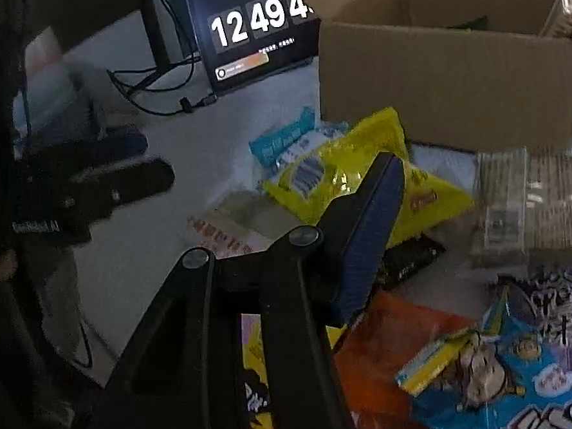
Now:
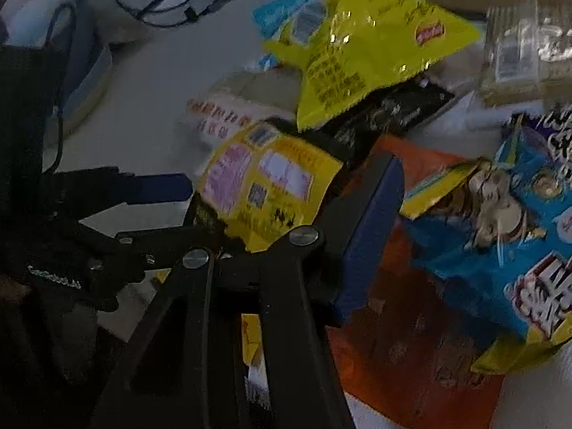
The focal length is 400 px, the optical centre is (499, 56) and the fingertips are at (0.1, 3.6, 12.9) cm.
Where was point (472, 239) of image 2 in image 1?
[463, 401]
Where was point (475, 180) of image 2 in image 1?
[466, 356]
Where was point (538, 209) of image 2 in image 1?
[519, 369]
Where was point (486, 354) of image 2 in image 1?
out of view
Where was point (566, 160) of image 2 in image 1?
[547, 316]
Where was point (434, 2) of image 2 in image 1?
[428, 150]
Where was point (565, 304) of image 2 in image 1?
out of view
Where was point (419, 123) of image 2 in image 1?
[413, 276]
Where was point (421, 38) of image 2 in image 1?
[415, 205]
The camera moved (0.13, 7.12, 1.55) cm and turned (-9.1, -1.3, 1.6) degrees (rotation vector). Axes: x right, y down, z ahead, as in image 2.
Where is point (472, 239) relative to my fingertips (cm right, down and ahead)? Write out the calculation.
In image 1: (463, 401)
Lens distortion: too large to triangulate
Depth by eye ~ 14.9 cm
Right of the camera ~ -1.1 cm
Down from the camera ~ 7.4 cm
From the fingertips = (right, down, depth) - fingertips = (-1.1, 7.4, 14.9) - (0.1, 3.6, 12.9) = (-1.2, 3.8, 2.0) cm
If I closed now, would that point be between the fingertips? no
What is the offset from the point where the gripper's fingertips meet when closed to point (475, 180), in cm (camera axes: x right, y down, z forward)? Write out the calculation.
In image 1: (466, 356)
Lens distortion: too large to triangulate
Depth by eye ~ 16.8 cm
Right of the camera ~ -1.0 cm
Down from the camera ~ 5.4 cm
From the fingertips = (right, down, depth) - fingertips = (-1.0, 5.4, 16.8) - (0.1, 3.6, 12.9) = (-1.1, 1.8, 3.9) cm
If I closed now, would that point be between the fingertips? no
